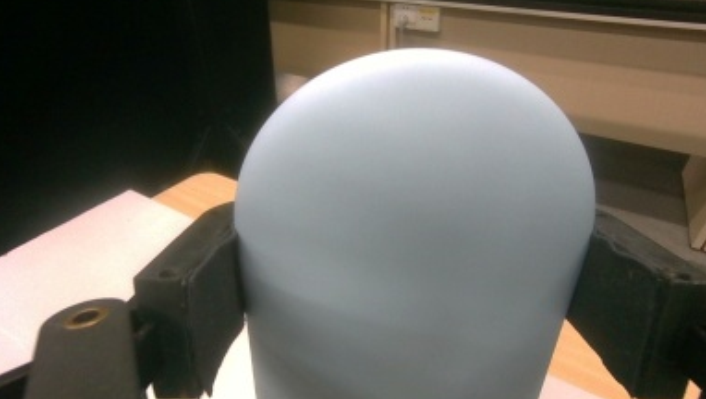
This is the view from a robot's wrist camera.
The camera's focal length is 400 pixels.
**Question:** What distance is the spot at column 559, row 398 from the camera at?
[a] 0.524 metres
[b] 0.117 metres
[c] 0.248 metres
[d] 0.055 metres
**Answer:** c

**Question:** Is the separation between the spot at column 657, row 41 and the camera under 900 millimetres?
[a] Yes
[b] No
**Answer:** b

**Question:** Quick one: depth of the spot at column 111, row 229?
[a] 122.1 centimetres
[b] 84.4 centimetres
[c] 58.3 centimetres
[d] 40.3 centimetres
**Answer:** d

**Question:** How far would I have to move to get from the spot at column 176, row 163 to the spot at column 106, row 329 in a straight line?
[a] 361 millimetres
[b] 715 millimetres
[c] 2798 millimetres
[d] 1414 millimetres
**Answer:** d

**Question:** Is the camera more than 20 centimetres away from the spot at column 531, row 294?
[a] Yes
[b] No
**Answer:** b

